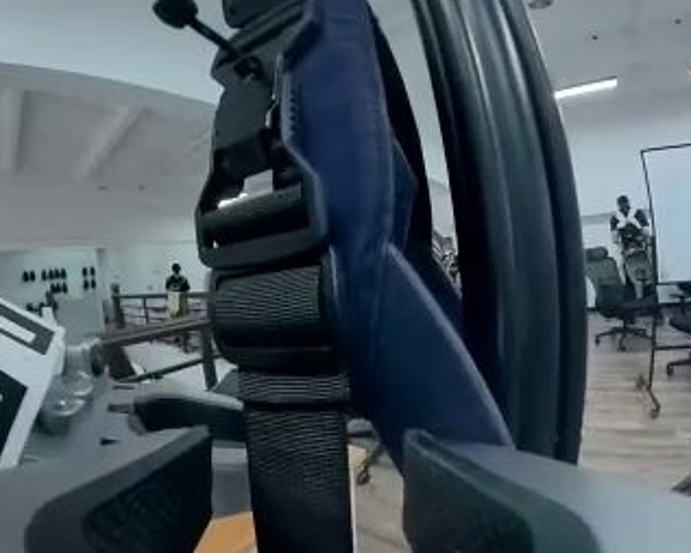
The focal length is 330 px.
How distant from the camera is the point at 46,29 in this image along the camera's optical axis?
0.918 metres

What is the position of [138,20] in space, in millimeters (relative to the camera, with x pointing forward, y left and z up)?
(1266, 1047, 1367)

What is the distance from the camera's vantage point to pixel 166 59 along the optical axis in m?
1.399

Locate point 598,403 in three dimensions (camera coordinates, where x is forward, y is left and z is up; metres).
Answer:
(2.083, -1.895, -0.926)

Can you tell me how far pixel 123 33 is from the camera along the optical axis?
1210 mm

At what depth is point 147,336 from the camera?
54.16 inches

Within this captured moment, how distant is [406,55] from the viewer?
3302 millimetres

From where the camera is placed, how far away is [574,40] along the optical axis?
2.952 m

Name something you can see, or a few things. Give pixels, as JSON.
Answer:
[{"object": "wider webbing strap", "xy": [304, 449]}]

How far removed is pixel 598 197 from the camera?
393.9 cm

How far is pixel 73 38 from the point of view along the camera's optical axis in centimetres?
102.1
